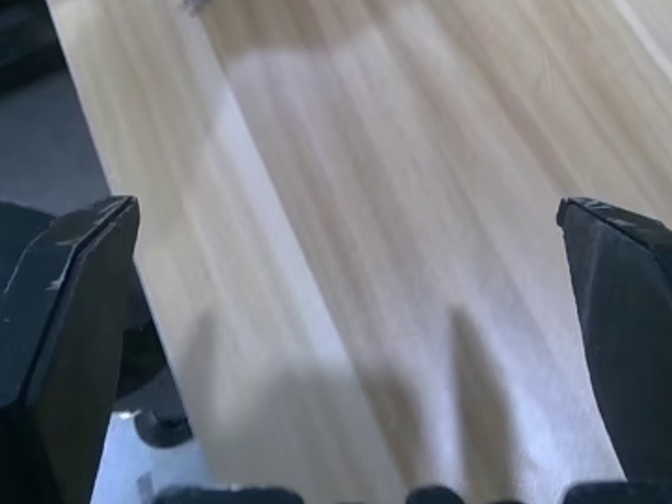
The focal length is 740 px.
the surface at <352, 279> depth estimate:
24.0 cm
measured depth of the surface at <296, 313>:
23.8 cm
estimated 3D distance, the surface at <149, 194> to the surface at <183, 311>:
4.4 cm
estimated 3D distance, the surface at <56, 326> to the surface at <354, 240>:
15.9 cm
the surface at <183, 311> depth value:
24.2 cm
